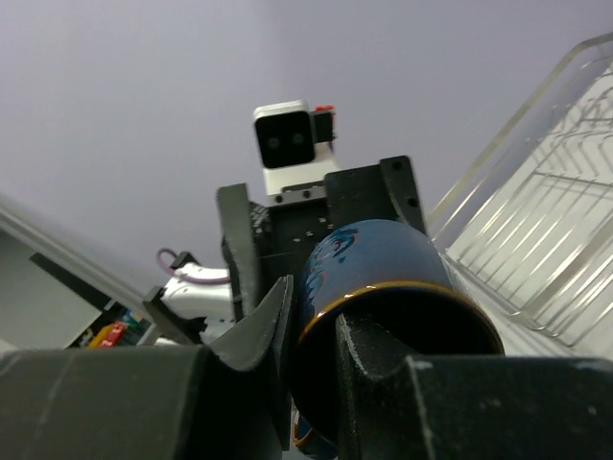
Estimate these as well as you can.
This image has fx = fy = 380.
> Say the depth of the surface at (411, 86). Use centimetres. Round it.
It's roughly 70 cm from the lens.
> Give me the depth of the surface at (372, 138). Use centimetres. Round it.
Estimated at 72 cm.
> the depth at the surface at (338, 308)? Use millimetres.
98 mm, roughly.
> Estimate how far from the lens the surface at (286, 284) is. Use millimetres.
The surface at (286, 284) sits about 136 mm away.
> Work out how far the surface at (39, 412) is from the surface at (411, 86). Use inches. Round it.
The distance is about 30 in.
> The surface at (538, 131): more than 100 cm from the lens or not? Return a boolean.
False
